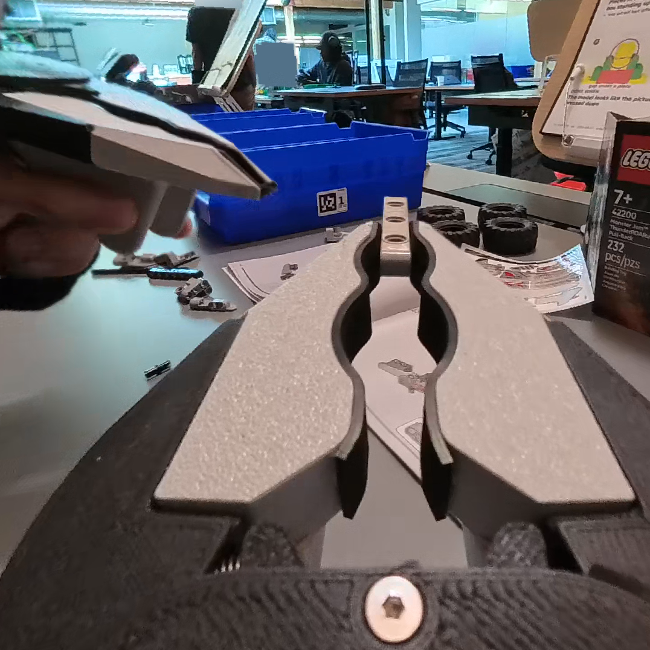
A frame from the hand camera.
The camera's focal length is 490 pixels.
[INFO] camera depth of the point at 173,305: 42.9 centimetres
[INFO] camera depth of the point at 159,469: 7.4 centimetres
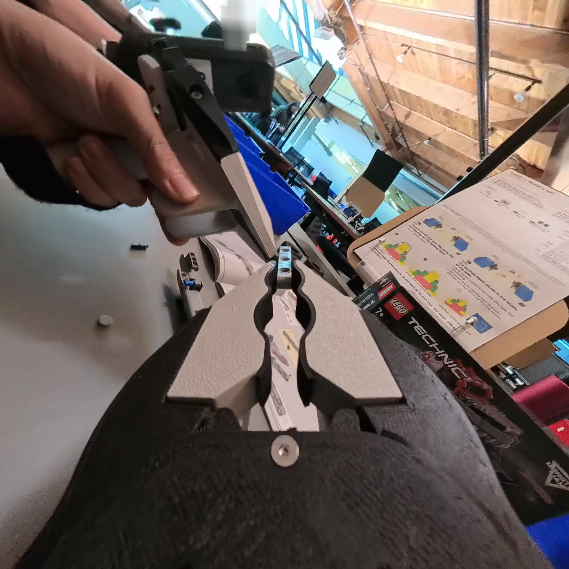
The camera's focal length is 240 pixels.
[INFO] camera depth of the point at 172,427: 5.7 centimetres
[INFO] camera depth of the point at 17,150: 13.1 centimetres
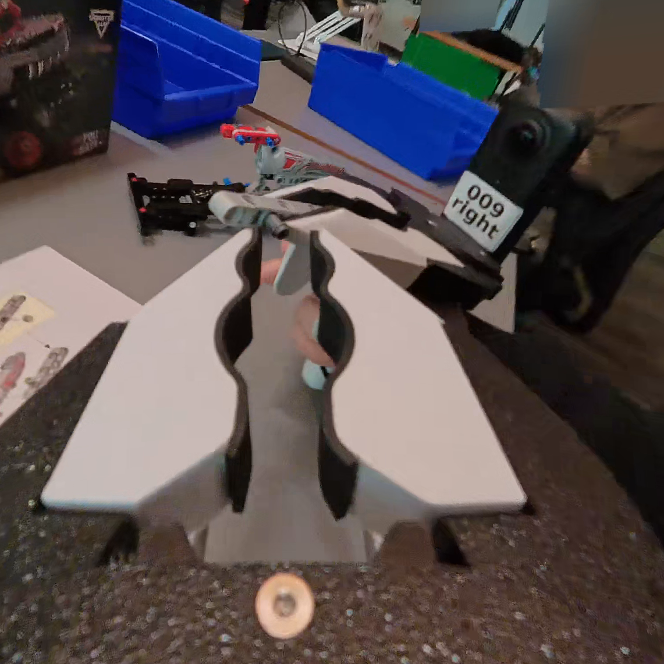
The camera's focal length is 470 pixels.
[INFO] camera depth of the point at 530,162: 24.3 centimetres
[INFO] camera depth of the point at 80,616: 5.0 centimetres
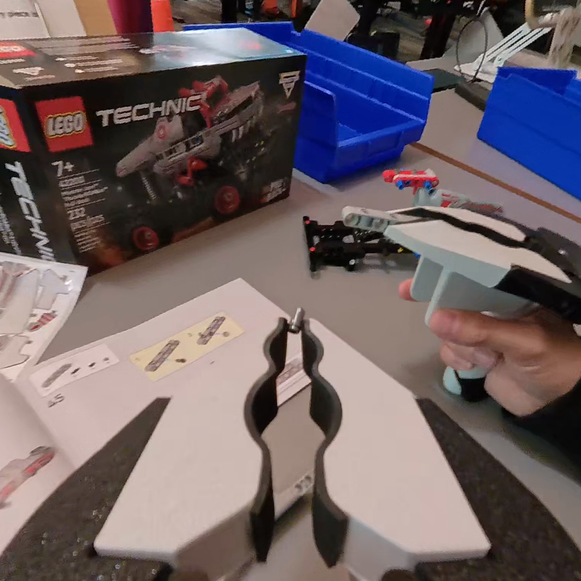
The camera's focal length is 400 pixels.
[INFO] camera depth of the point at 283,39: 74.1 centimetres
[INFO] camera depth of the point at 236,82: 38.2 centimetres
